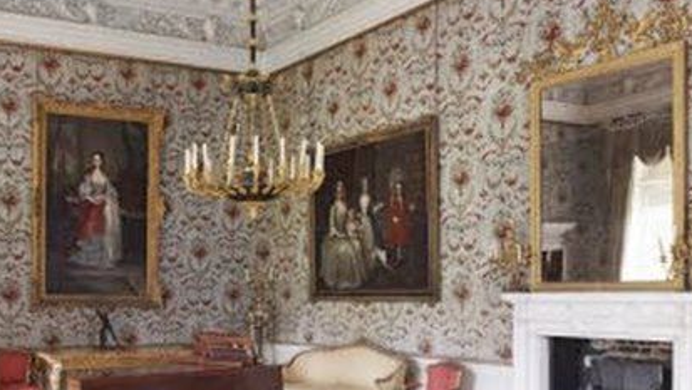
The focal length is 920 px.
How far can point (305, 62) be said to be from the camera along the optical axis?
40.4 ft

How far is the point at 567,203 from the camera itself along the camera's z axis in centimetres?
832

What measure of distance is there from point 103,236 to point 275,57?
3.44m

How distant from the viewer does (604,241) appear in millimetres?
7909

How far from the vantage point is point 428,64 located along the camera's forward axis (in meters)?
10.1

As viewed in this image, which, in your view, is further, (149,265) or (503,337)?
(149,265)

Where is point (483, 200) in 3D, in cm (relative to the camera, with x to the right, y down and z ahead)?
(137, 5, 924)

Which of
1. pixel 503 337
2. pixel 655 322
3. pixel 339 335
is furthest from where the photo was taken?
pixel 339 335

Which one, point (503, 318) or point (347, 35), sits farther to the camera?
point (347, 35)

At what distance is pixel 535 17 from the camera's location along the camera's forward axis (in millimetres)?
8773

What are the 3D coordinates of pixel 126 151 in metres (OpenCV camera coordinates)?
(-2.91, -0.58, 12.07)

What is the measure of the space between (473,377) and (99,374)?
12.1 feet

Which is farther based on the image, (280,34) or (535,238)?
(280,34)

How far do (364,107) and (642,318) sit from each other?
4705 mm

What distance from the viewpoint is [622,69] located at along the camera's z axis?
25.8ft

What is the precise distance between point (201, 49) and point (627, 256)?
7.06m

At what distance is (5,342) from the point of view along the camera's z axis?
36.2 feet

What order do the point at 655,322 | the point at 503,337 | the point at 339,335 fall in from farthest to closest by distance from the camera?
the point at 339,335
the point at 503,337
the point at 655,322

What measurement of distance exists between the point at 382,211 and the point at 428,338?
1609 mm

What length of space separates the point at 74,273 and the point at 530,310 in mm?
5996

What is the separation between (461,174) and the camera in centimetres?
953

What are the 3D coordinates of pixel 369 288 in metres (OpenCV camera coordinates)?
(0.27, 1.10, 10.74)

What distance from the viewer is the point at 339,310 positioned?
37.2 ft
